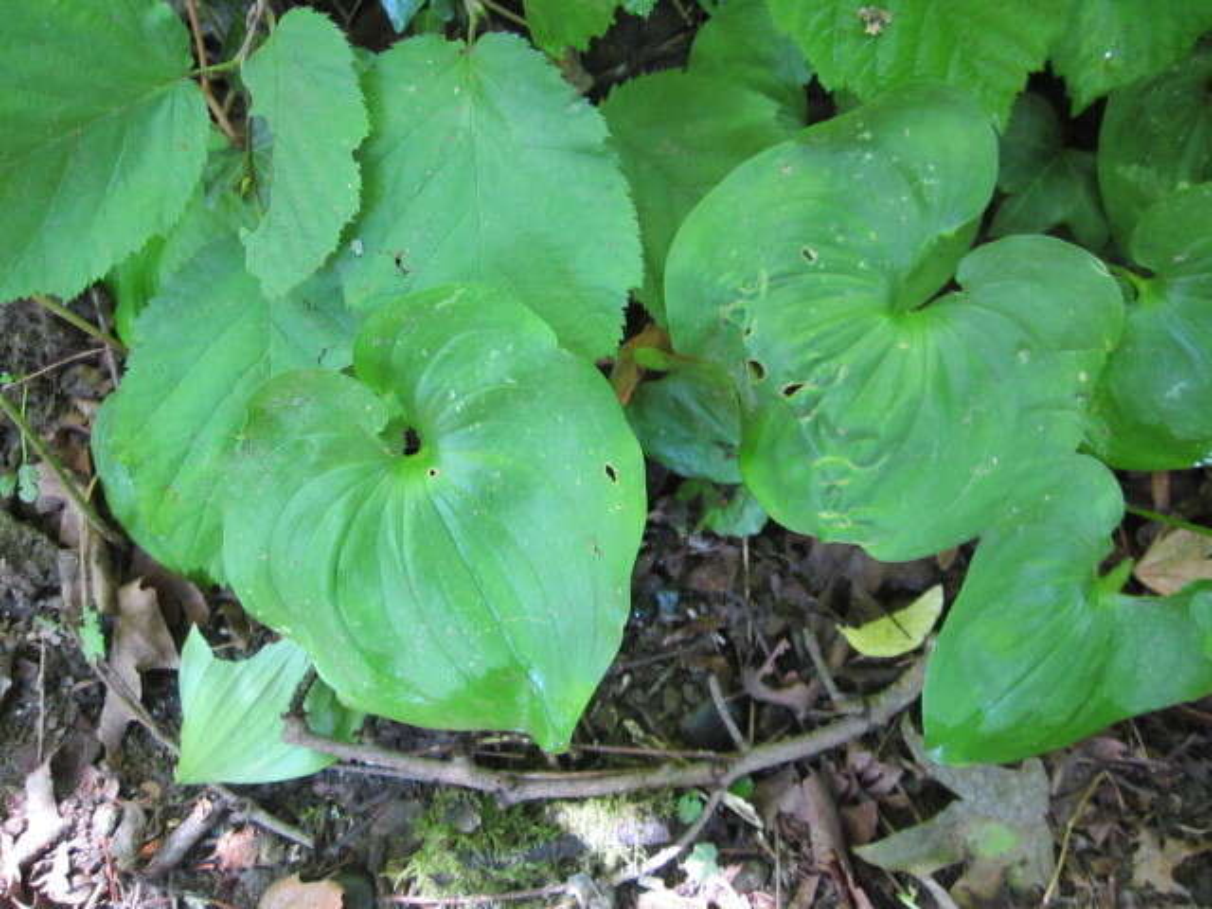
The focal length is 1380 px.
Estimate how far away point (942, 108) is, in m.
0.292
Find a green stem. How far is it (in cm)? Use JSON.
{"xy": [78, 322], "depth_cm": 36.2}
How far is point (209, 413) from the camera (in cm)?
32.9
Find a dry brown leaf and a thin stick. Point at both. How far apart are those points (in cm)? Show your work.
Dry brown leaf: pixel (133, 656), depth: about 36.7 cm
Thin stick: pixel (629, 777), depth: about 35.1 cm
Offset in the image plane: about 13.5 cm
Depth offset = 36.7 - 35.1 = 1.6 cm
Total distance = sqrt(offset in the image plane^2 + depth offset^2) = sqrt(13.5^2 + 1.6^2) = 13.6 cm
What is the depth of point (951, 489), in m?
0.294
